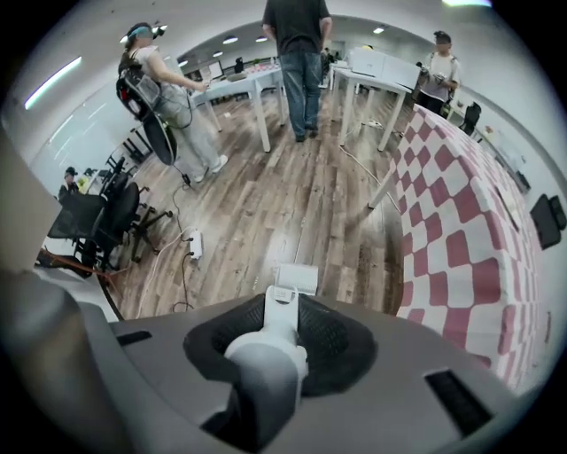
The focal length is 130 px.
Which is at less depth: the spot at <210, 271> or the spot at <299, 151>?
the spot at <210, 271>
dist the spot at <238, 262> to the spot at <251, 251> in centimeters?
about 11.3cm
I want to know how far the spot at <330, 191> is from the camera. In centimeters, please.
about 103.6cm
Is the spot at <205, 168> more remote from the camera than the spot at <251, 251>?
yep
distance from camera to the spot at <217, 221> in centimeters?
about 104.9cm
